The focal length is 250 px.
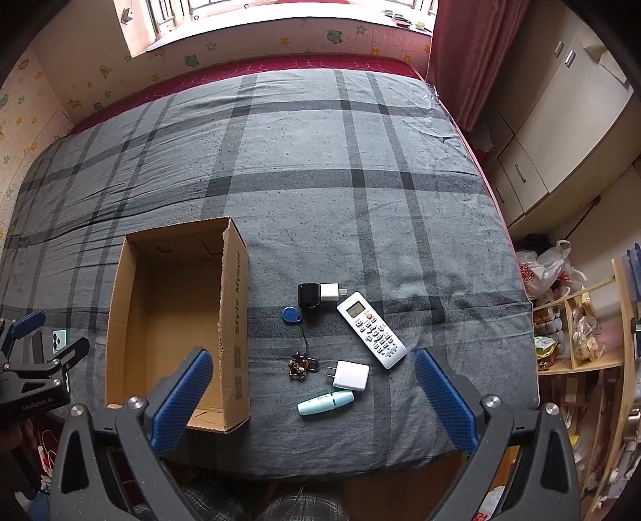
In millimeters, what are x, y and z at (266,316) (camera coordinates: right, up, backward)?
(-83, -65, -406)

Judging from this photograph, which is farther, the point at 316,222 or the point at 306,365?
the point at 316,222

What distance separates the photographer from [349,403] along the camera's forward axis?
0.359m

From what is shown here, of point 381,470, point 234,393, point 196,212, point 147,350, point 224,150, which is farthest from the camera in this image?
point 224,150

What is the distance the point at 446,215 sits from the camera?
0.479m

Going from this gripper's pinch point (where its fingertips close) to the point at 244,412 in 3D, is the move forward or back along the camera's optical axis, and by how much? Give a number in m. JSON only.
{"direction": "forward", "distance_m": 0.192}

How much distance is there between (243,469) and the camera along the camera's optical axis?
31.4 centimetres

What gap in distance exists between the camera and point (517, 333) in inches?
14.72

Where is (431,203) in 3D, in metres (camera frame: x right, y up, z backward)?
(0.258, 0.166, -0.490)

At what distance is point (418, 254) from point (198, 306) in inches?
16.74

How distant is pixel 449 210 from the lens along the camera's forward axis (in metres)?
0.483

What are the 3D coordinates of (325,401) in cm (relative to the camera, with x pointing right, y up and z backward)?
(1.4, -18.8, -34.3)

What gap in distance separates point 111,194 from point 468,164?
3.345 ft

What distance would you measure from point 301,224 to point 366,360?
27.7cm

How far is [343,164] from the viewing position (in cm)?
52.0

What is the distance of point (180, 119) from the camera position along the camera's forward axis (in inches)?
23.04

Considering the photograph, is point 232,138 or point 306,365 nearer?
point 306,365

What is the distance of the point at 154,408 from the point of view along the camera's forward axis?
0.225ft

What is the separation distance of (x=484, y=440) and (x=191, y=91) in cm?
107.7

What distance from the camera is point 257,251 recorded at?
0.446 m

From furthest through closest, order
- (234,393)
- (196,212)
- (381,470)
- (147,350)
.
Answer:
1. (196,212)
2. (147,350)
3. (381,470)
4. (234,393)

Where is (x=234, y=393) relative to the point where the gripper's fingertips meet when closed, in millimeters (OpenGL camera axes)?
(-111, -120, -167)

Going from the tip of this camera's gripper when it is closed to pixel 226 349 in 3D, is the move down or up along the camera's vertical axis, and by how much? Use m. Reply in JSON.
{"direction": "down", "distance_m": 0.055}

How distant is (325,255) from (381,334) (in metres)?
0.171

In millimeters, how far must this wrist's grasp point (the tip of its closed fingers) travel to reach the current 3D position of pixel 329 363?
277

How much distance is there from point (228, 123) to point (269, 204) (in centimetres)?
34.2
